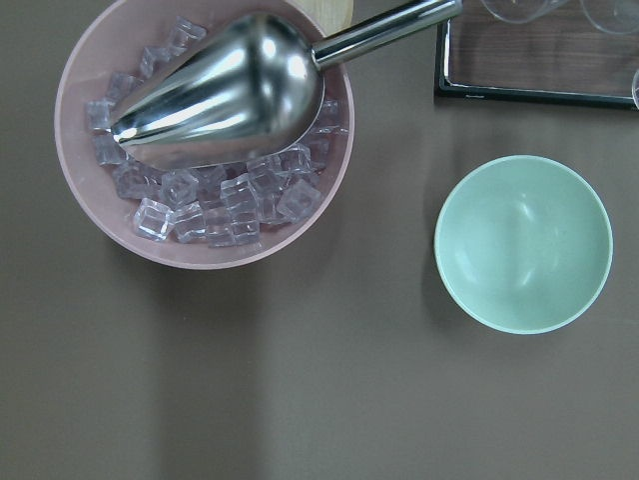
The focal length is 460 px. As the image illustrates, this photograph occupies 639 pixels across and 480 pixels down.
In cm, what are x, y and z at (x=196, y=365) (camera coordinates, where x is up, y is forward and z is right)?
(-10.9, 39.7, -10.7)

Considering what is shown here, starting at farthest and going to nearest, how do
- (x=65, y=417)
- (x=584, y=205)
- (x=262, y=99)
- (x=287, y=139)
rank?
(x=65, y=417), (x=584, y=205), (x=287, y=139), (x=262, y=99)

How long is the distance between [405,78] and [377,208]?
0.118 metres

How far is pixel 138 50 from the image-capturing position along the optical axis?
1.111ft

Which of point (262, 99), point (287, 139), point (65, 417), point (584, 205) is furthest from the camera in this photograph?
point (65, 417)

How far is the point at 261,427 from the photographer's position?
0.396 metres

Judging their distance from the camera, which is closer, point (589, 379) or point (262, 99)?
point (262, 99)

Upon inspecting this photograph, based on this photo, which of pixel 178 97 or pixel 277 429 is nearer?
pixel 178 97

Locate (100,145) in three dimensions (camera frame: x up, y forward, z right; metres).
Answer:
(0.068, 0.337, -0.161)

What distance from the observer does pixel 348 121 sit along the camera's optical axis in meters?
0.315

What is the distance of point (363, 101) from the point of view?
0.409m

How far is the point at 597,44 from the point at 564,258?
0.196m

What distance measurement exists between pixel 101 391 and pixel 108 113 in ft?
0.761

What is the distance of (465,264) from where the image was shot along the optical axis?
1.298ft

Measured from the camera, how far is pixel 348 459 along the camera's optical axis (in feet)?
1.301

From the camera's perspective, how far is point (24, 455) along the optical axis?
39.0 cm

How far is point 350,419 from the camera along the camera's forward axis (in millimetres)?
398

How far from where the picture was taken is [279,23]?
285 mm

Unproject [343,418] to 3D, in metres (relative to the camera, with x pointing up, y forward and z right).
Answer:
(-0.155, 0.398, 0.020)

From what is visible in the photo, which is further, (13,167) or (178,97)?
(13,167)

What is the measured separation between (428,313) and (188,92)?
262mm

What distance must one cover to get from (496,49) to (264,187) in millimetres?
244

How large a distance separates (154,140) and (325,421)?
26.6cm
